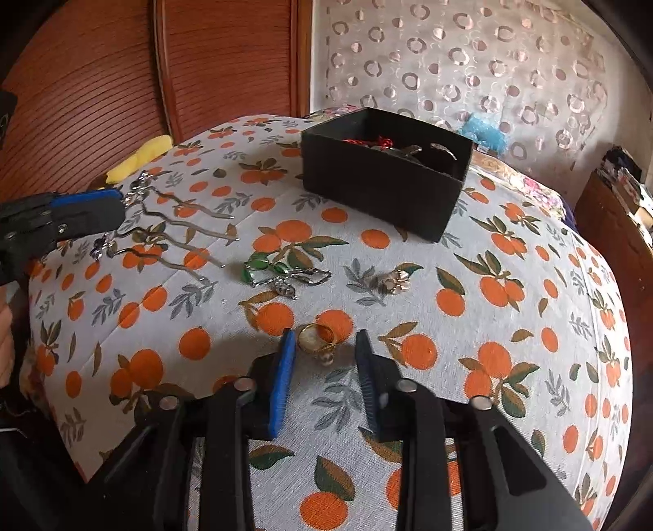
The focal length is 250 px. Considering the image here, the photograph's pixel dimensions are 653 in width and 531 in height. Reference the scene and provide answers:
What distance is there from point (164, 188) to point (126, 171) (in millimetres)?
381

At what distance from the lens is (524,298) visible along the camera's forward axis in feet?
0.491

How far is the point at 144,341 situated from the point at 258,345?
77 millimetres

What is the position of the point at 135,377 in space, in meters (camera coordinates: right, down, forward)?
(-0.112, 0.060, 0.108)

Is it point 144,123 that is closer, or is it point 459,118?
point 144,123

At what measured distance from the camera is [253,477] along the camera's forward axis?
0.085 metres

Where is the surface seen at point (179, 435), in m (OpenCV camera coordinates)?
(-0.043, 0.047, 0.054)

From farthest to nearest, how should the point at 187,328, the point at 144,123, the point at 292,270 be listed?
the point at 144,123, the point at 292,270, the point at 187,328

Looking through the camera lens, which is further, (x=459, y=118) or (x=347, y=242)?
(x=459, y=118)

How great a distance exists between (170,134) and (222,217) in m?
0.784

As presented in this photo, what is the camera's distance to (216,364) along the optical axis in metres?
0.120

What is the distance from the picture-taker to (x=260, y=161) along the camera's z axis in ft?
0.851

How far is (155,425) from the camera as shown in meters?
0.052

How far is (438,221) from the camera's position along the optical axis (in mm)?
164

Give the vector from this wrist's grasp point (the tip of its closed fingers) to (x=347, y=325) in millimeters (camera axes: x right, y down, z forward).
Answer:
(12, -9, 8)

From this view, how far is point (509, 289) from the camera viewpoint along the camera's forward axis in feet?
0.508

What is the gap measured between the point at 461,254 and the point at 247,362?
167 millimetres

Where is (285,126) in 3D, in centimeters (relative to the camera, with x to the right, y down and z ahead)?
(-6.1, -23.1, 33.9)

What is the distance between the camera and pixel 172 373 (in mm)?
114

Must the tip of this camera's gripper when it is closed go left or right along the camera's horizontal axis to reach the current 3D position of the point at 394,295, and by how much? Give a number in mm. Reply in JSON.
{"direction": "right", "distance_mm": 42}

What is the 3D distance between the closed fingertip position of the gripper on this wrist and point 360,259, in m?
0.066

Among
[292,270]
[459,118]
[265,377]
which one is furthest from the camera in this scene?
[459,118]

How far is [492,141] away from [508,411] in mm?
1966

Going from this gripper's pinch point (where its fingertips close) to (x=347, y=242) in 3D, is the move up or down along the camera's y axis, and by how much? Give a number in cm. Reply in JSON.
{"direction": "up", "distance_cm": 6.0}

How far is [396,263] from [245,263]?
0.101 meters

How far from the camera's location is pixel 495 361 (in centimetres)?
12.1
